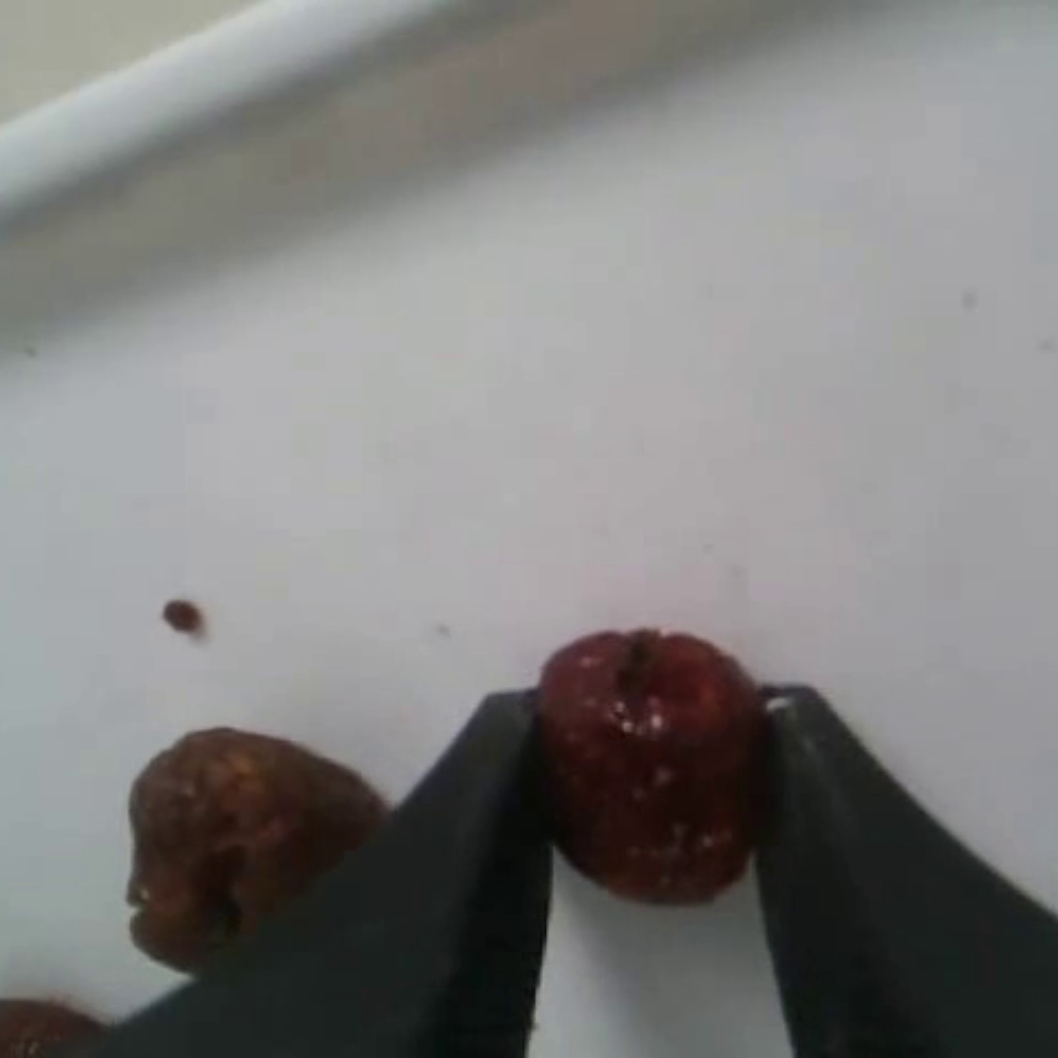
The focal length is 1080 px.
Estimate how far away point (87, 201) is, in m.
0.115
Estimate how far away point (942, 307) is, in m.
0.105
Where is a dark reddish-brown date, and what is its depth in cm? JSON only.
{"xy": [651, 717], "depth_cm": 10.4}
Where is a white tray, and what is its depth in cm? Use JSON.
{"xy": [887, 347], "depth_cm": 10.7}
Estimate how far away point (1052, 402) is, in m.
0.106
